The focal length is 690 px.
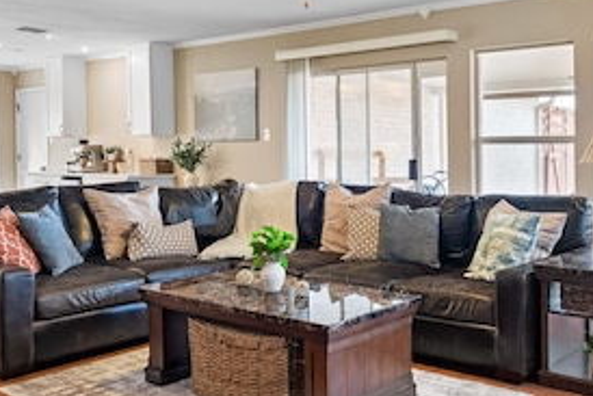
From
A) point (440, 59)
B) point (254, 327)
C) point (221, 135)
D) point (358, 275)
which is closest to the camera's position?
point (254, 327)

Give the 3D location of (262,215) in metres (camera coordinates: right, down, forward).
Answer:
(-0.24, 0.12, 5.43)

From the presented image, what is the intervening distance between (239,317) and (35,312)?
1400 millimetres

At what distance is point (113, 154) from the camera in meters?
9.52

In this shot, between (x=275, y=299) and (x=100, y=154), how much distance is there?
6787 mm

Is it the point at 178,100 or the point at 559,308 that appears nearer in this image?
the point at 559,308

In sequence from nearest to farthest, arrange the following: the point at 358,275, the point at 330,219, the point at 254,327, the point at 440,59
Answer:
the point at 254,327, the point at 358,275, the point at 330,219, the point at 440,59

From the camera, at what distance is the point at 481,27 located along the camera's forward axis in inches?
224

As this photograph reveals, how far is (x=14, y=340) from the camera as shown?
155 inches

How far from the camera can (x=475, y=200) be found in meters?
4.42

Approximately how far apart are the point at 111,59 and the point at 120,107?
26.0 inches

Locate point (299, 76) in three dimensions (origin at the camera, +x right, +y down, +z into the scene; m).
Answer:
(0.05, -1.29, 7.26)

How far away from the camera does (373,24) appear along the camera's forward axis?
6484mm

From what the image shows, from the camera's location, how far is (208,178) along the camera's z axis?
8.43 metres

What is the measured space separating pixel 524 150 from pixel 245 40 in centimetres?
358

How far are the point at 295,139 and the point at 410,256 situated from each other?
322 cm

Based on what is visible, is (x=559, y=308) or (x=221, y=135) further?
(x=221, y=135)

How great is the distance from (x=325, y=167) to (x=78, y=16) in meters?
2.81

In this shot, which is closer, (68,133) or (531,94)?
(531,94)

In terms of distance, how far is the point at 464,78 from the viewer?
583 centimetres

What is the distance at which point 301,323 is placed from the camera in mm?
2969

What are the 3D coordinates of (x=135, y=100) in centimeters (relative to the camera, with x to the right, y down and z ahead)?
(-195, -122, 876)

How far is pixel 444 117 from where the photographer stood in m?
6.08
